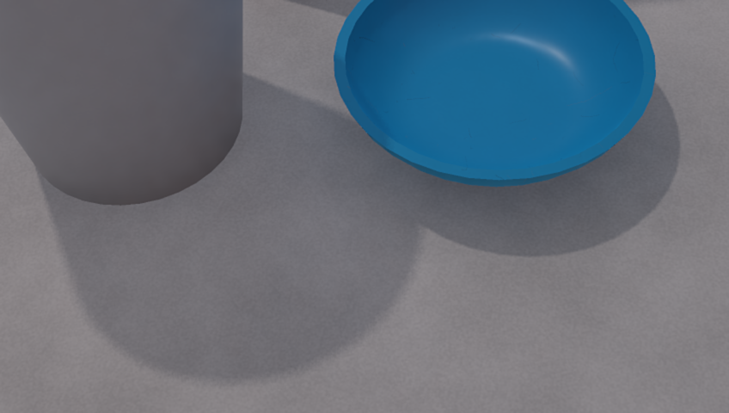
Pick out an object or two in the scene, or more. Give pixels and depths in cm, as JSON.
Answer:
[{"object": "bowl", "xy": [495, 83], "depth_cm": 28.9}]

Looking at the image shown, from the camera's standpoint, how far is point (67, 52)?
219 mm

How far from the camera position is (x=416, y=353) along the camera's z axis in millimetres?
243

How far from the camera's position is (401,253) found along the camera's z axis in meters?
0.261

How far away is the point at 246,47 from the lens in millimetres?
307

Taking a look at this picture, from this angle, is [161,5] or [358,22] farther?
[358,22]

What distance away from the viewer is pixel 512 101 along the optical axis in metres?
0.285

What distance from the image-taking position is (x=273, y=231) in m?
0.266

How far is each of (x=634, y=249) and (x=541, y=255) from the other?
0.023 m

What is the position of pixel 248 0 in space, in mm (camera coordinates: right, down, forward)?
(-35, -62, 320)

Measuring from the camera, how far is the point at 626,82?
274 mm

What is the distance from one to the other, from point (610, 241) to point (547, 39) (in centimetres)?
6.6

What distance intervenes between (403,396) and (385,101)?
0.275 feet

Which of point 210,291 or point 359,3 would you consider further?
point 359,3

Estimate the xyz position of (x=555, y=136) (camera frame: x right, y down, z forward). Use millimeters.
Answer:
(50, -18, 276)

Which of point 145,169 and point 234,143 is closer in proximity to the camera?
point 145,169

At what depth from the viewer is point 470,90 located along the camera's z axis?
0.288m
